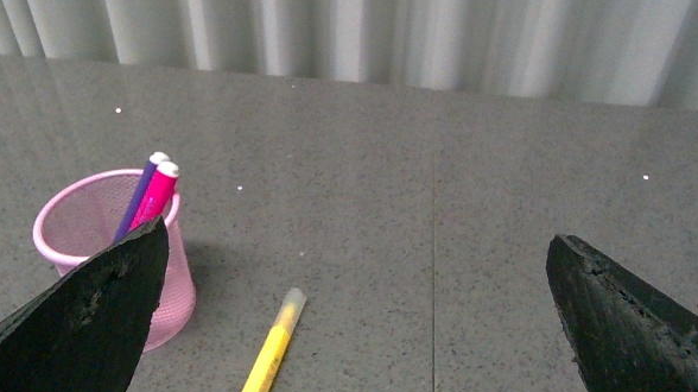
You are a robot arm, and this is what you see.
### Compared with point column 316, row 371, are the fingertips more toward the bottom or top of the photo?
top

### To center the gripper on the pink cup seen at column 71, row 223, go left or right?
left

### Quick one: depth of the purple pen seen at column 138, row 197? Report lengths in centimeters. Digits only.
31.9

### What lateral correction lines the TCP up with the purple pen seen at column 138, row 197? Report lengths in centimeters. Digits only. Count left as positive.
13.2

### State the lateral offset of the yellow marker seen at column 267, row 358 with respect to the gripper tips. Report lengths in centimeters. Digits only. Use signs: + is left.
4.3

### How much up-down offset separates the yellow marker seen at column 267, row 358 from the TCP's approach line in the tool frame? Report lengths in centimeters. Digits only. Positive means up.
-20.8

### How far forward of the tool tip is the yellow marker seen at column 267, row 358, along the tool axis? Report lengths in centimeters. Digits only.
11.8

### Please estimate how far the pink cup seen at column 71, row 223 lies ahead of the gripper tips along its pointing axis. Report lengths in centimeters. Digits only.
17.6

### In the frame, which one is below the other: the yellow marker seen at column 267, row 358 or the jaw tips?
the yellow marker seen at column 267, row 358

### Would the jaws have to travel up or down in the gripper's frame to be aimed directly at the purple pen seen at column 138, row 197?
down

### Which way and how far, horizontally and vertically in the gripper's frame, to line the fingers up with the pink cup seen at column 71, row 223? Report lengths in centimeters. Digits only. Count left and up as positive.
18.1, -14.5

